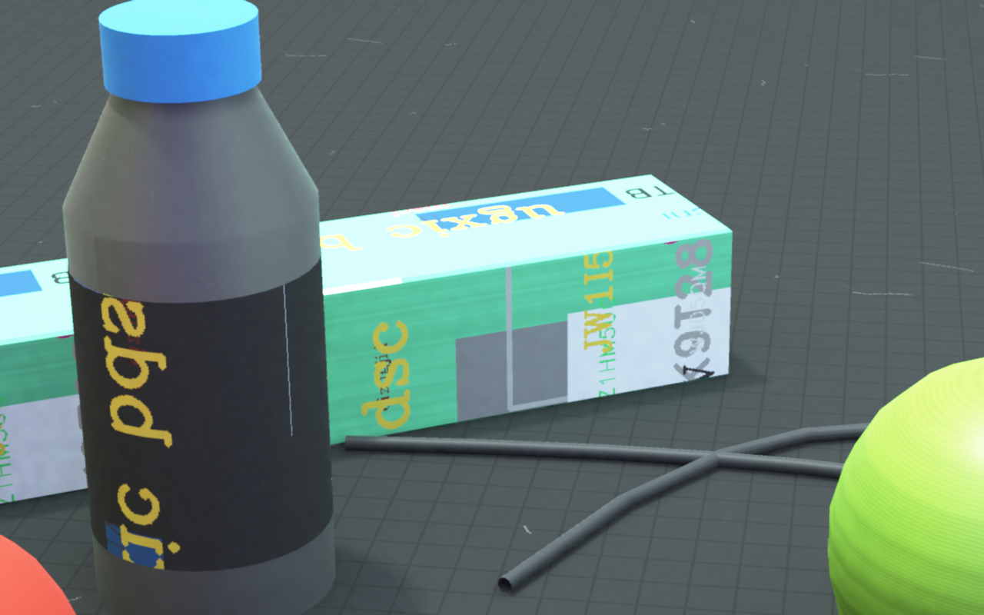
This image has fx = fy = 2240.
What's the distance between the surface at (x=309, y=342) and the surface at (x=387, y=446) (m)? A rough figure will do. roughly 0.09 m
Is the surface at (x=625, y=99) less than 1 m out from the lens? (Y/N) Y
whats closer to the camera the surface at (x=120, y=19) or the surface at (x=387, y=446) the surface at (x=120, y=19)
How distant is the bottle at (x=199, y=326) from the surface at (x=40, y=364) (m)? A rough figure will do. roughly 0.08 m
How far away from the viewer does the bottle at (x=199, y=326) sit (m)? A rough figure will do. roughly 0.42 m
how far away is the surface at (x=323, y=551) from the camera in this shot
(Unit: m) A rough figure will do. roughly 0.46 m
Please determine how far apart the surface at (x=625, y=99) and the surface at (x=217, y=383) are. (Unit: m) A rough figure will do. roughly 0.38 m
